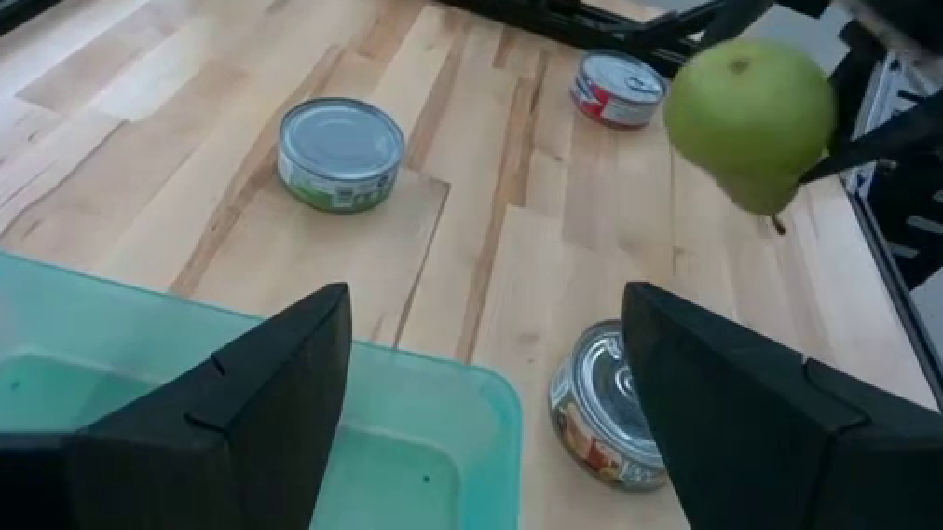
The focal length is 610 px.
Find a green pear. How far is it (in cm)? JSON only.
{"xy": [750, 103], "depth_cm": 26.5}
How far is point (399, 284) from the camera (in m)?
0.376
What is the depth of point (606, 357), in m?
0.331
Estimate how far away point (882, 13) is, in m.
0.295
